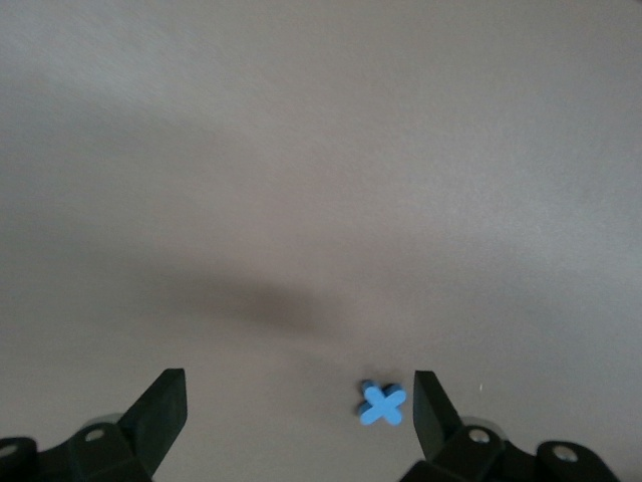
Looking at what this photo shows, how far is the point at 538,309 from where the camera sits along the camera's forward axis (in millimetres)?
223

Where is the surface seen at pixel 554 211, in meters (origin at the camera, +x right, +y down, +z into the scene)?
(0.126, -0.019, 0.212)

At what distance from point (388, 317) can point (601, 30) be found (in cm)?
18.3

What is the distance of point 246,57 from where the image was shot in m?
0.188

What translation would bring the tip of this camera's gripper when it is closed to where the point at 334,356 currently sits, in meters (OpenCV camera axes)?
(0.016, 0.001, 0.056)

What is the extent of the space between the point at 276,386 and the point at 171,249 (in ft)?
0.316

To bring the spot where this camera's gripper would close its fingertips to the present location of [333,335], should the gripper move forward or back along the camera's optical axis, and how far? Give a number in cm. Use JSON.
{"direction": "forward", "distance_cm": 5.4}

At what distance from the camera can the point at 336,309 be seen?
0.215 metres

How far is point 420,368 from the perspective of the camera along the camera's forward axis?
225 mm

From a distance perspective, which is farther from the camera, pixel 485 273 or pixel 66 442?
pixel 485 273

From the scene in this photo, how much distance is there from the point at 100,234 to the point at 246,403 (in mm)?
122

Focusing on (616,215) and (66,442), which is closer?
(66,442)

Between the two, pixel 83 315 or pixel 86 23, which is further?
pixel 83 315

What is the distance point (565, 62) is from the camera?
19.7cm

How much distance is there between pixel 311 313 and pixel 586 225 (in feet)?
0.526

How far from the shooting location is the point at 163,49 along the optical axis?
186mm

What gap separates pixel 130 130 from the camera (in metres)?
0.192

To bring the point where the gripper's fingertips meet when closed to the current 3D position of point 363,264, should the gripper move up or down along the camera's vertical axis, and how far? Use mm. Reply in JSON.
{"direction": "up", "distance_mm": 52}

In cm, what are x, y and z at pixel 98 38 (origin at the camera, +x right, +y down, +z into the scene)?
(-10.7, -9.8, 18.3)

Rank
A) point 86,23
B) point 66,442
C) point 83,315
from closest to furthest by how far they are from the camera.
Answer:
point 66,442
point 86,23
point 83,315

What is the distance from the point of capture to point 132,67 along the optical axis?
186 mm

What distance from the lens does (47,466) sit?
0.326 ft

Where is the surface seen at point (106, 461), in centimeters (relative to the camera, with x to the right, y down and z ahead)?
(-5.1, 5.1, 9.1)

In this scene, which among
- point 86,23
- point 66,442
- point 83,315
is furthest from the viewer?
point 83,315

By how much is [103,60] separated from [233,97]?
63 mm

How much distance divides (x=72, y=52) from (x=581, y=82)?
25.3 cm

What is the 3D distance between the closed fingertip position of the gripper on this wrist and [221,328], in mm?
70
